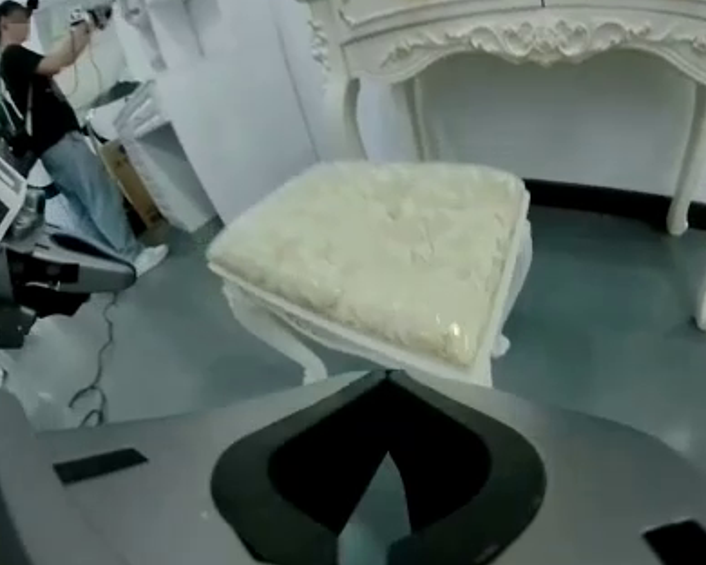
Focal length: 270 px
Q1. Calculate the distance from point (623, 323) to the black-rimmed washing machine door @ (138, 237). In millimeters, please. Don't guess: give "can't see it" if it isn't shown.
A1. can't see it

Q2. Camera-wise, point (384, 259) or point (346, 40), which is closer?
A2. point (384, 259)

